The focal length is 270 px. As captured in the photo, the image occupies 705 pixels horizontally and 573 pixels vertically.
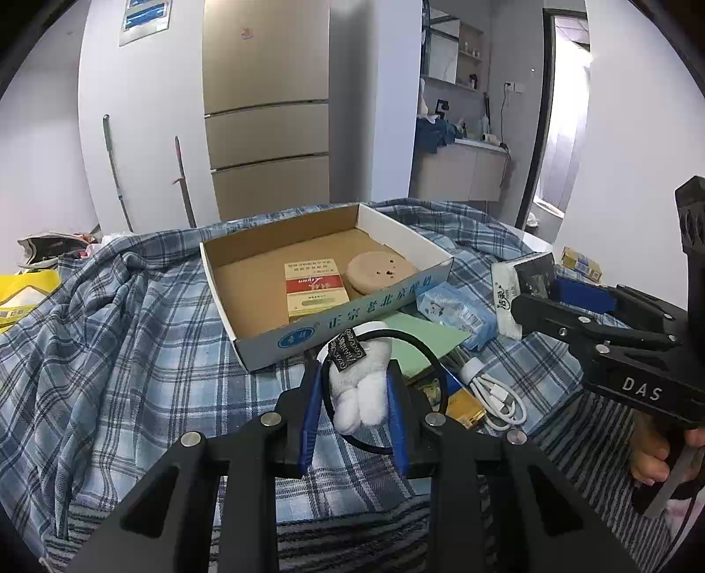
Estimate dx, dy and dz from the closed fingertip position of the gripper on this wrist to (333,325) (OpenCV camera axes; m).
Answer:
(-0.015, -0.012, 0.092)

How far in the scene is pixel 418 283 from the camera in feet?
0.87

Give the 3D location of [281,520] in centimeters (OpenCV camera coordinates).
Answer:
(-4.2, 13.1, 11.5)

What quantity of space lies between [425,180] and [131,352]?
5.200 feet

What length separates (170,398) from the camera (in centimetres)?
17.6

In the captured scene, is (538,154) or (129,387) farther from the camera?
(538,154)

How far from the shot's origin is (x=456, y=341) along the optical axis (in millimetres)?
184

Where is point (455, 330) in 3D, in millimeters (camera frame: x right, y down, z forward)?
(81, 25, 199)

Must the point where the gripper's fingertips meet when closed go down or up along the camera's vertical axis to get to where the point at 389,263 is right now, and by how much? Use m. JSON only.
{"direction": "up", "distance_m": 0.074}

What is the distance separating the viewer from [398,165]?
130.3cm

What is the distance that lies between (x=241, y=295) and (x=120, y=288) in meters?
0.16

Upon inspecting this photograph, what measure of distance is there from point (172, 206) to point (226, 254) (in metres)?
1.47

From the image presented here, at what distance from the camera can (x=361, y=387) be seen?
0.10 metres

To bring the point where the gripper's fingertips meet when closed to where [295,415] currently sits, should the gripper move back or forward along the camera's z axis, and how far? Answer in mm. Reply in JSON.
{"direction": "back", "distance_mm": 51}

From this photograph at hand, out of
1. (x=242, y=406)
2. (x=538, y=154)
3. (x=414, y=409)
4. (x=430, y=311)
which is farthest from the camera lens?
(x=538, y=154)

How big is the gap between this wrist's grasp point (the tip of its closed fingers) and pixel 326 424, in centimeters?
7.2

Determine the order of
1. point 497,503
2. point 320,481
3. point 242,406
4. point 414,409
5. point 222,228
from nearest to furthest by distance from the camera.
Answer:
1. point 497,503
2. point 414,409
3. point 320,481
4. point 242,406
5. point 222,228

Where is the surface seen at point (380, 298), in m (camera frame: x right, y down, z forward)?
(0.025, 0.001, 0.239)

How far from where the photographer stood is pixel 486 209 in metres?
2.01

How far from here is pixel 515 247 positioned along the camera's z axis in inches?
13.24

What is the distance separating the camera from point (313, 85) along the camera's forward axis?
0.86 meters

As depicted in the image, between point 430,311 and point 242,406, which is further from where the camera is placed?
point 430,311

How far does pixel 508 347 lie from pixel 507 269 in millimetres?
130

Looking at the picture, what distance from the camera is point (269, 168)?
102.2cm

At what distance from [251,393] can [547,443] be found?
0.706 feet

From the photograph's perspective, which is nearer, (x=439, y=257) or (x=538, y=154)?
(x=439, y=257)

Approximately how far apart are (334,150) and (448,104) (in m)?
0.94
